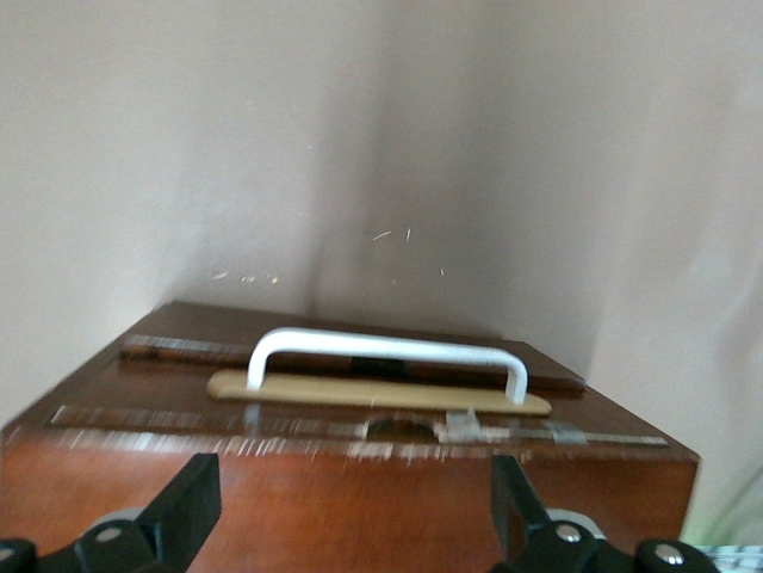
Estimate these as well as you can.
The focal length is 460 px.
How far in front of the end effector tip, along its axis, is the white bar handle located at (388, 353)? Answer: approx. 99 millimetres
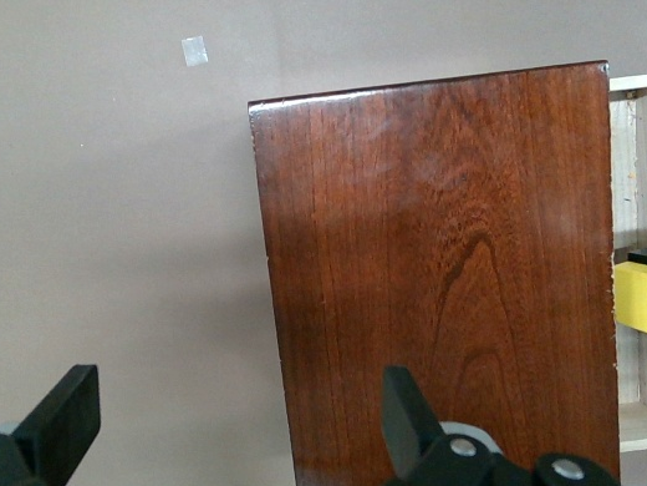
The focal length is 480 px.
How far in front of the end effector tip, along its axis, is the block? Answer: approx. 234 millimetres
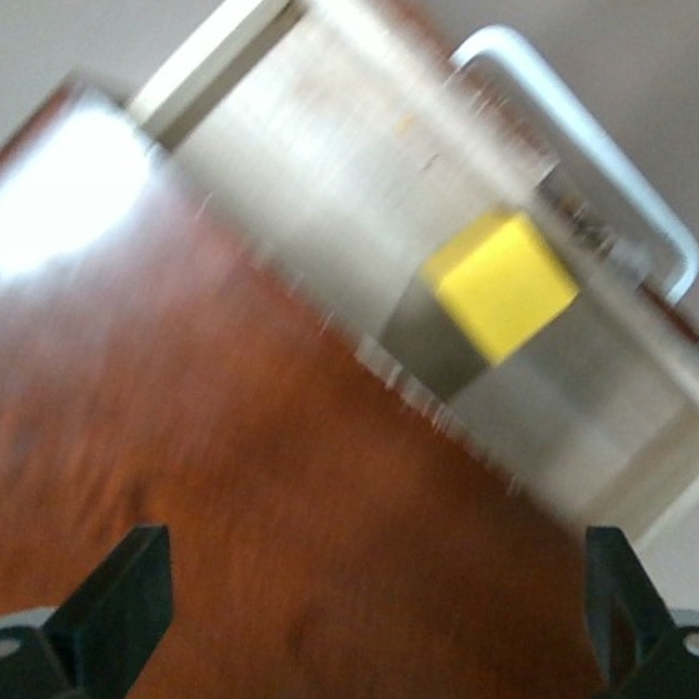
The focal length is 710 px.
How far in front of the end effector tip, along its axis, is the block located at (503, 286)? Answer: approx. 166 millimetres
